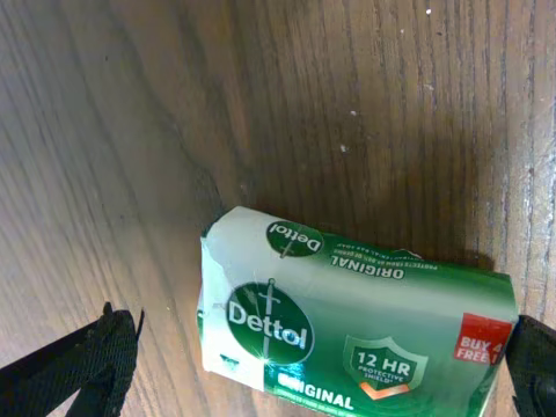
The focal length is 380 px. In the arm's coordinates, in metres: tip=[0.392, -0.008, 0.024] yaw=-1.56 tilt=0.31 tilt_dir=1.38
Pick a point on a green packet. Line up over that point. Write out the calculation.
Green packet: pixel (359, 329)
Where the gripper would land: (321, 342)
Error right in the picture: about 0.009 m
Error up in the picture: about 0.005 m
Picture right, in the arm's axes = (cos(yaw), sin(yaw)) = (cos(-1.56), sin(-1.56)) = (0.011, -1.000)
Picture up, in the arm's axes = (-sin(yaw), cos(yaw)) = (1.000, 0.011)
Move = error right * picture right + error up * picture up = 0.009 * (0.011, -1.000) + 0.005 * (1.000, 0.011) = (0.005, -0.009) m
Target = tip + move = (0.392, -0.008) + (0.005, -0.009) = (0.397, -0.017) m
Distance to move = sqrt(0.005^2 + (-0.009)^2) = 0.010 m
Already lined up (within 0.02 m)? 0.010 < 0.02, so yes
